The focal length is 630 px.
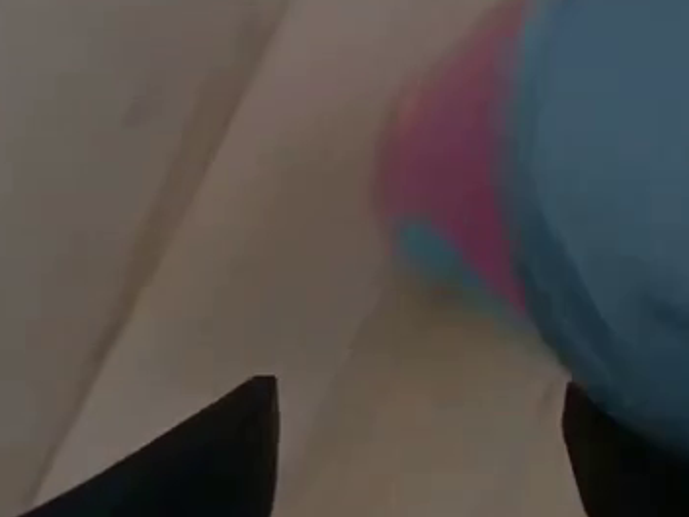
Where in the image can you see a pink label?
(463, 162)

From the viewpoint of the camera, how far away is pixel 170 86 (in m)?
0.133

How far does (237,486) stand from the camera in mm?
80

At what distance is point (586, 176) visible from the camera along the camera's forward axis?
6.1 centimetres

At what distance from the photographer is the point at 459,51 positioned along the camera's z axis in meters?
0.137

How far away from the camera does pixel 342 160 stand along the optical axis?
0.452ft

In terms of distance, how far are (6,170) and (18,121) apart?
0.033ft

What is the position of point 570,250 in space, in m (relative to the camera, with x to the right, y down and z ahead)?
(0.022, -0.001, 0.061)

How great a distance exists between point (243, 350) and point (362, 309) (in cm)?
2.8

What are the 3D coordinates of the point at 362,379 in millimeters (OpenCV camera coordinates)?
(4, 28, 144)

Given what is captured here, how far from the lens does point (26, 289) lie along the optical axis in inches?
5.34

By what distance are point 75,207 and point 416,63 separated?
7.8 centimetres

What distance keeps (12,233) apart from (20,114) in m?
0.024

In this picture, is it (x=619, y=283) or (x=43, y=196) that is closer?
(x=619, y=283)

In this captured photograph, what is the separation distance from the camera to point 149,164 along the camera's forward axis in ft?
0.442

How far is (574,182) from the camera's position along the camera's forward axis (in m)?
0.061

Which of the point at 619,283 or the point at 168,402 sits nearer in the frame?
the point at 619,283
